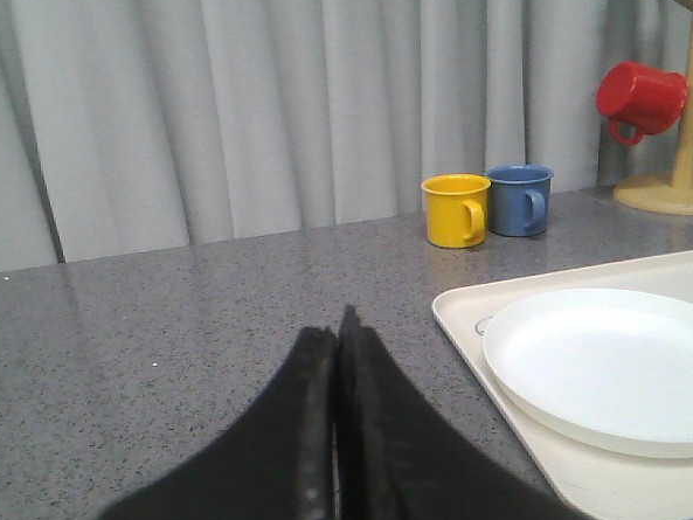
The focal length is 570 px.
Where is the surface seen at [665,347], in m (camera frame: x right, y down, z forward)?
(0.240, 0.066, 0.440)

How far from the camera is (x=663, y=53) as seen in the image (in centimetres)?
78.2

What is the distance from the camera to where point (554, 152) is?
31.57 inches

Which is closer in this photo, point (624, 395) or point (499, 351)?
point (624, 395)

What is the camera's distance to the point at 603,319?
0.48 metres

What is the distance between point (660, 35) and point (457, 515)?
88.6 cm

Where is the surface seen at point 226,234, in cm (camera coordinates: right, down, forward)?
(-16.2, -3.5, 76.9)

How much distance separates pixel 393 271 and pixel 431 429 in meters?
0.54

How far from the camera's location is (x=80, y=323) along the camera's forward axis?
56.9 cm

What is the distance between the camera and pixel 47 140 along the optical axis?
2.172 feet

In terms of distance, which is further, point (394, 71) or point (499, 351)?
point (394, 71)

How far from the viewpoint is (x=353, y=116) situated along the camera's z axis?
2.398 feet

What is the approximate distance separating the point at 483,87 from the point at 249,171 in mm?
332

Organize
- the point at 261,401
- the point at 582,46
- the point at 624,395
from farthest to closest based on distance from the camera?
the point at 582,46 > the point at 624,395 > the point at 261,401

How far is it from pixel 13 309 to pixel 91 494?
339 mm

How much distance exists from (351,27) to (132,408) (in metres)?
0.50

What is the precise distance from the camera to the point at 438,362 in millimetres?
452

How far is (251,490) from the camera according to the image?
0.210 ft

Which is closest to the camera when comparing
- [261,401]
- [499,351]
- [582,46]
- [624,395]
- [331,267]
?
[261,401]

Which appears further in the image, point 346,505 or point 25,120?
point 25,120

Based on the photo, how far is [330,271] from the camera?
635mm

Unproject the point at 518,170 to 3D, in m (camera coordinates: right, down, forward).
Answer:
(0.211, -0.111, 0.705)

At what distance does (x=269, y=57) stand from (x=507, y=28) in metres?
0.30
